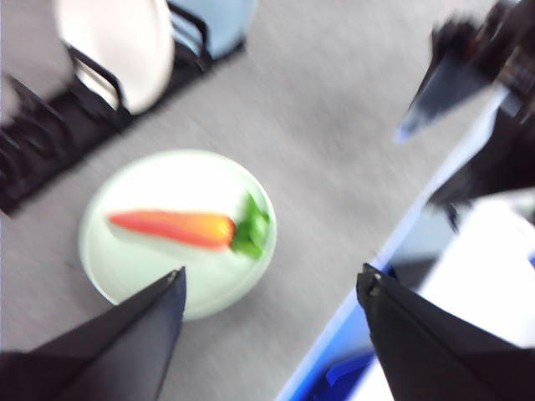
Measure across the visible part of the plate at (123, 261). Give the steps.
Actual size ≈ 22.4 cm
Edge pixels: (86, 210), (273, 253)
Apparent size = √((273 − 86)² + (253 − 210)²) = 192 px
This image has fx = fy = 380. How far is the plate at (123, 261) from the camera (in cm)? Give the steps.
Depth = focal length × actual size ÷ apparent size = 380 × 22.4 ÷ 192 = 44.3 cm
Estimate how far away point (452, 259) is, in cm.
42.0
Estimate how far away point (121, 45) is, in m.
0.480
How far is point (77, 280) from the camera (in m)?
0.401
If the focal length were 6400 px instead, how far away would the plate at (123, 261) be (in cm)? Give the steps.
Depth = focal length × actual size ÷ apparent size = 6400 × 22.4 ÷ 192 = 746.7 cm
